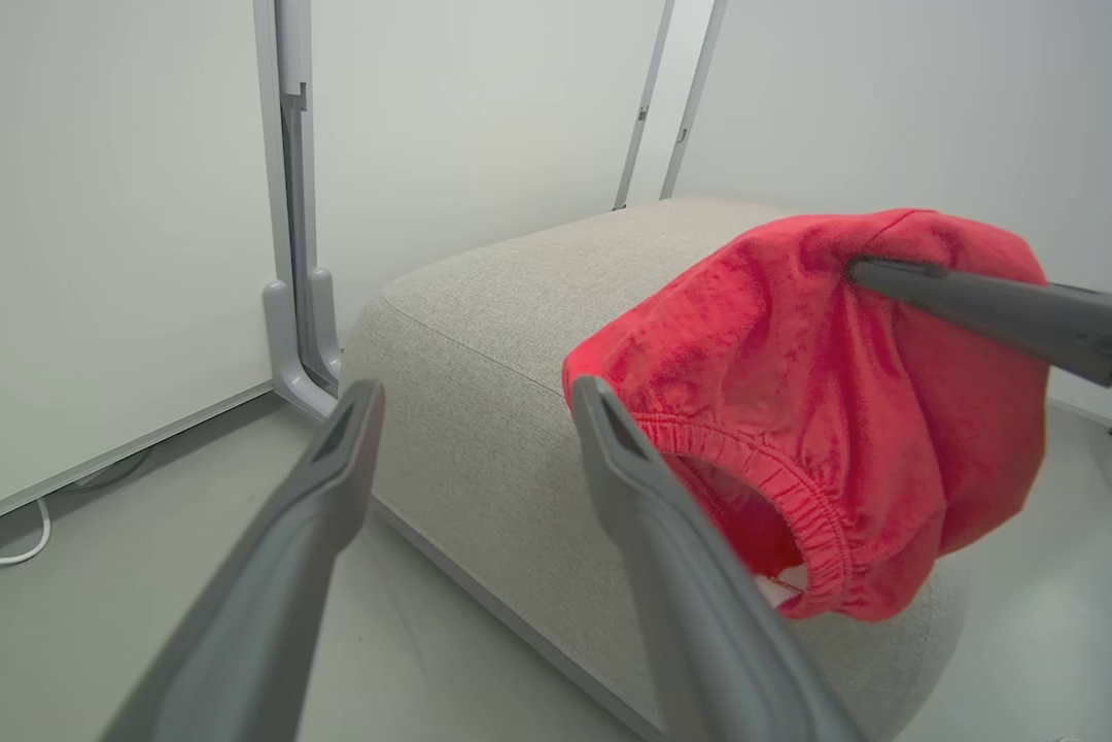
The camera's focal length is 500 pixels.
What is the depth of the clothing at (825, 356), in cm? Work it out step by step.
Actual size ~ 14.2 cm
Edge pixels: (730, 243), (979, 537)
Size in pixels = sqrt((979 - 730)**2 + (537 - 243)**2) = 385 px
Depth = focal length * actual size / size in pixels = 500 * 14.2 / 385 = 18.4 cm
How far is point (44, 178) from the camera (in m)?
0.467
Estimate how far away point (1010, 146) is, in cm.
88.8
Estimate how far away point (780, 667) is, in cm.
5.1
